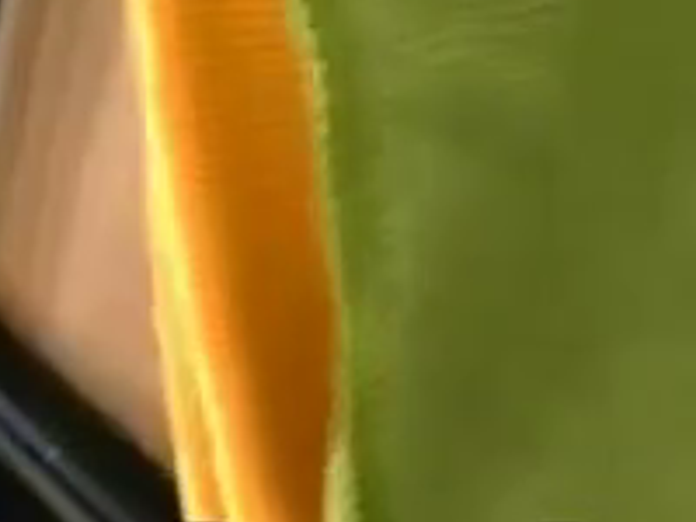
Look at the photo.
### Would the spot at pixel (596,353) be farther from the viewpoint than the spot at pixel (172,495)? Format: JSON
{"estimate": false}

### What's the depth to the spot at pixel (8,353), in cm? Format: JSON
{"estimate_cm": 33.2}

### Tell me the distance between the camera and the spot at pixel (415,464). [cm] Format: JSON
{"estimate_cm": 14.6}

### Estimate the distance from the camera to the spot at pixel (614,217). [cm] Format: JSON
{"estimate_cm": 15.1}

